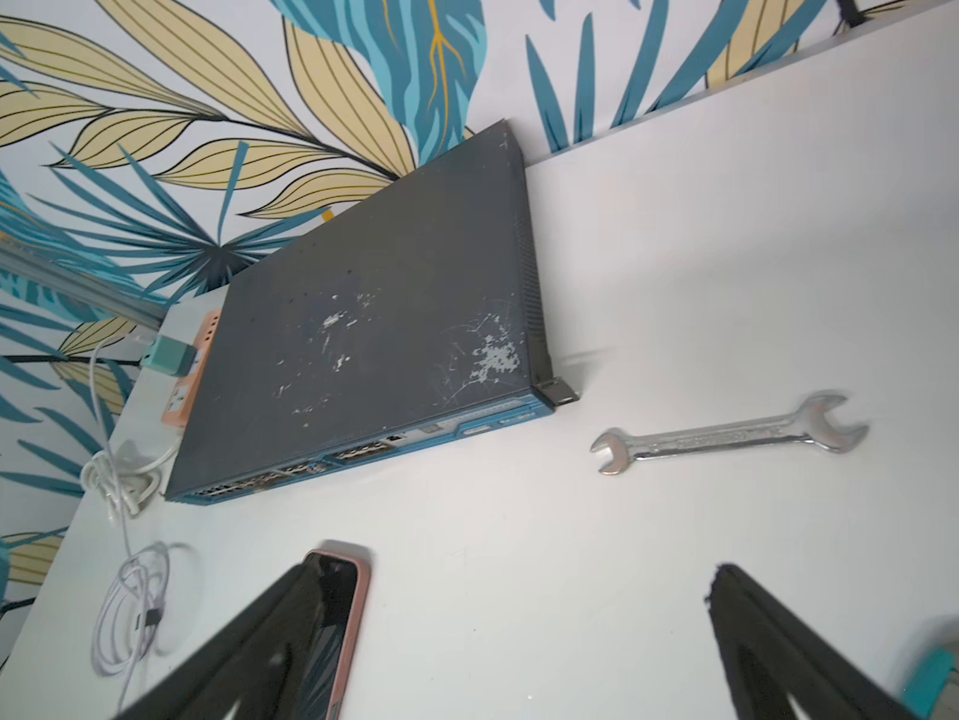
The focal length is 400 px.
Would the phone seen at [343, 571] remain out ahead of the end effector after it moves 70 mm forward?
Yes.
How big is the gap between the gripper tips and the wrench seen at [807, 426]?
Roughly 213 mm.
Side offset from my fingertips to the phone seen at [343, 571]?
Left 141 mm.
